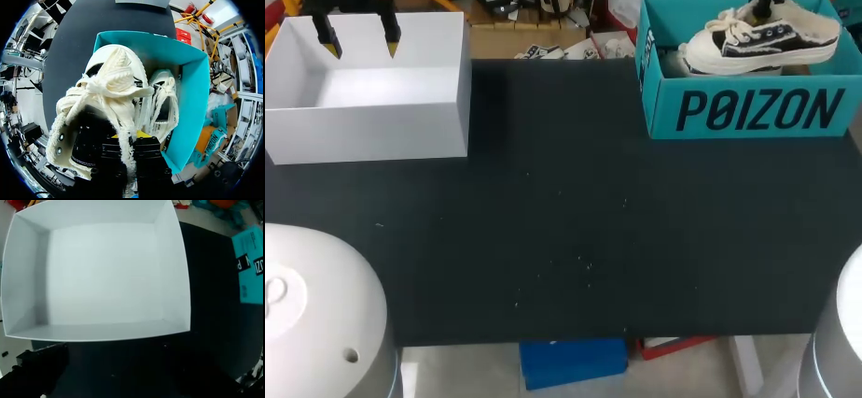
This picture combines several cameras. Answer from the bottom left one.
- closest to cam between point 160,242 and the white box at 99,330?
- Of point 160,242 and the white box at 99,330, the camera is closer to the white box at 99,330.
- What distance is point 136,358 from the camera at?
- The camera sees point 136,358 at a depth of 35.1 cm.
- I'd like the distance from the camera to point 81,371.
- Point 81,371 has a depth from the camera of 32.9 cm.
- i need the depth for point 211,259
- The depth at point 211,259 is 38.8 cm.
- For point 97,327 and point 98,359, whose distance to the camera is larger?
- Given point 97,327 and point 98,359, the farther one from the lens is point 98,359.
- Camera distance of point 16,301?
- Seen from the camera, point 16,301 lies at a depth of 21.9 cm.
